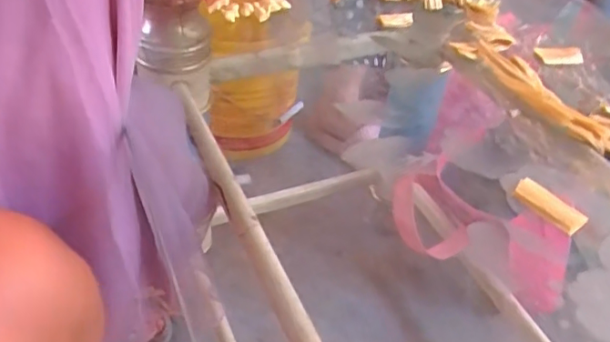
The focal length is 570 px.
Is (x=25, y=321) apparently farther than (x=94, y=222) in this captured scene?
No

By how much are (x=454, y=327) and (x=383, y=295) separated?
110mm

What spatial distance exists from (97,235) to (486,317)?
24.07 inches

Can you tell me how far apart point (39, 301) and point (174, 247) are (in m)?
0.18

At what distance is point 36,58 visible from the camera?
0.31 metres

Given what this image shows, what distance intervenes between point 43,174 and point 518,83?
35.6 centimetres

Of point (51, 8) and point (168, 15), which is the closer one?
point (51, 8)

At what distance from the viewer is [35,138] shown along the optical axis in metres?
0.34

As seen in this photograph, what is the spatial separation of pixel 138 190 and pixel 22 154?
9.3 cm

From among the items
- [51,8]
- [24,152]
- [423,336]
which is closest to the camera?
[51,8]

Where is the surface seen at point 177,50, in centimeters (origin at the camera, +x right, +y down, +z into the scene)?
(-12.6, -11.9, 56.5)

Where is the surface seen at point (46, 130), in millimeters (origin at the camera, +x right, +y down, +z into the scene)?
(-153, -24, 338)

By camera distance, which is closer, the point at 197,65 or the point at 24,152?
the point at 24,152

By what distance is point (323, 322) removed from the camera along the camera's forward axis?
32.02 inches

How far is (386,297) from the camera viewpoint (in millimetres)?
847

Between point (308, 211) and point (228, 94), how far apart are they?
260 mm

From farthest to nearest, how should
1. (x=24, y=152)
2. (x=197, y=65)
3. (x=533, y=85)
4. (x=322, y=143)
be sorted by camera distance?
(x=322, y=143)
(x=197, y=65)
(x=533, y=85)
(x=24, y=152)

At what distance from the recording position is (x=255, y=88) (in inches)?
38.76

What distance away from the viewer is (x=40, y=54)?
0.31m

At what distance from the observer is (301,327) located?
0.39 meters

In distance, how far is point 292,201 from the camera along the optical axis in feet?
2.74

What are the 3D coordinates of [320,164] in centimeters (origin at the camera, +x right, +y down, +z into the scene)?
(2.9, -1.3, 109.9)

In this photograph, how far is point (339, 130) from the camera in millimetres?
1096
